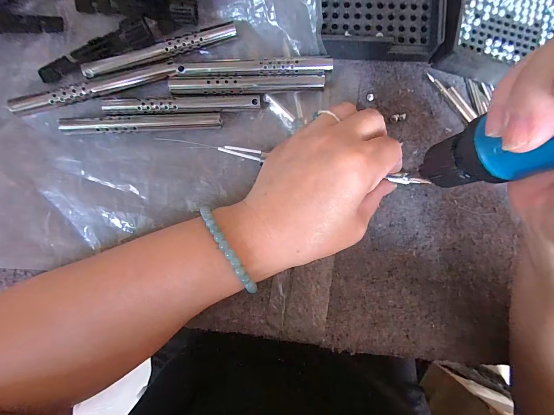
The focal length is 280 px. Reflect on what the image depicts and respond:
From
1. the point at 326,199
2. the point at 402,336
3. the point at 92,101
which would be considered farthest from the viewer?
the point at 402,336

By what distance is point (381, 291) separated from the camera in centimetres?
21.2

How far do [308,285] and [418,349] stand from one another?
10.0 cm

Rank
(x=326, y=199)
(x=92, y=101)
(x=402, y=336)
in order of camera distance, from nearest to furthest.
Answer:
(x=326, y=199) < (x=92, y=101) < (x=402, y=336)

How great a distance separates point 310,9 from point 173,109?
0.112 m

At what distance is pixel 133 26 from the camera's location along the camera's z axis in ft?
0.643

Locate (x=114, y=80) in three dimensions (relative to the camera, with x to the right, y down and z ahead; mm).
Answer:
(-113, -89, 193)

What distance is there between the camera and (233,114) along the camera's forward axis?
207 millimetres

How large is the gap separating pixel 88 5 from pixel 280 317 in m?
0.264

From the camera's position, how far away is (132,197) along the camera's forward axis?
0.200m

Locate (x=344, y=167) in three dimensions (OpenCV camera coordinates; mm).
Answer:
(34, -20, 141)

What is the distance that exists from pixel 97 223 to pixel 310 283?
16.1 cm

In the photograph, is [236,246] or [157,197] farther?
[157,197]

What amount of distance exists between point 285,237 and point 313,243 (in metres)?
0.016

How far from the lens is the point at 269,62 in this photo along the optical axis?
0.190 m

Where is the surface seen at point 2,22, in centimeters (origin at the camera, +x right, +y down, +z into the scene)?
(-18.9, -12.7, 19.0)

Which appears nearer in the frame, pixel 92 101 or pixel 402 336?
pixel 92 101

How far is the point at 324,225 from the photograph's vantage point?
148mm

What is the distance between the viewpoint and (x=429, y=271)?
0.214 meters

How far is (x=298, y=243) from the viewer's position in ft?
0.487

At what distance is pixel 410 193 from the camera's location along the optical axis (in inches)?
8.36

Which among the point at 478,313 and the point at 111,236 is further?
the point at 478,313

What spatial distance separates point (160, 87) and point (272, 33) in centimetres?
9.0
